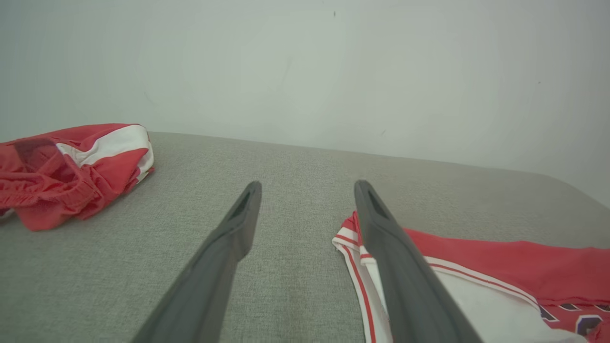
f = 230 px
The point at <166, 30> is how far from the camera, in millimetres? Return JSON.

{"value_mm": 474}

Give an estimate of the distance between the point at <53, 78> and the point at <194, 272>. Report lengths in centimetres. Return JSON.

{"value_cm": 75.1}

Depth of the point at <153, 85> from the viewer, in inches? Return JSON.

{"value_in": 20.7}

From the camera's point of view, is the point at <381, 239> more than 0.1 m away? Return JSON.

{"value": false}

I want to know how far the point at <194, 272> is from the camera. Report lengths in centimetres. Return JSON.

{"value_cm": 6.5}

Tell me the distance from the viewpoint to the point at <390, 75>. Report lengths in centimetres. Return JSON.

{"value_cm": 54.5}

